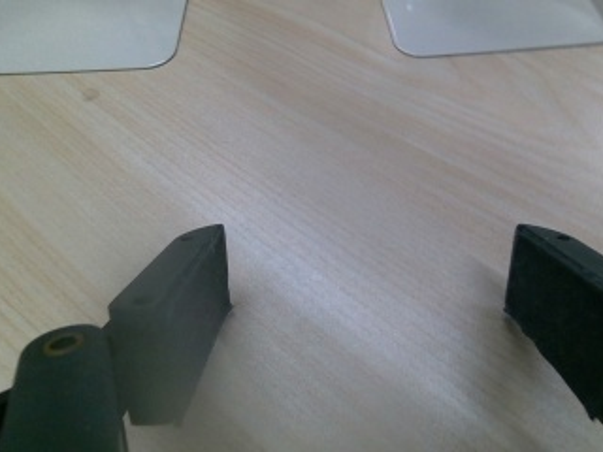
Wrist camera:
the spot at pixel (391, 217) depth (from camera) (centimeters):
11.7
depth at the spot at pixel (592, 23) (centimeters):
15.4
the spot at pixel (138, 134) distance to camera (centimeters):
13.9
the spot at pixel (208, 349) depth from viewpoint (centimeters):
8.5
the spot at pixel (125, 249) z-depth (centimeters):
11.8
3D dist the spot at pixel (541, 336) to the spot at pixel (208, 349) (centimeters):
6.6
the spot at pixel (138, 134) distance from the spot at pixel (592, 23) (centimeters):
17.8
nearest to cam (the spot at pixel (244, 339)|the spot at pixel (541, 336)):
spot at pixel (541, 336)
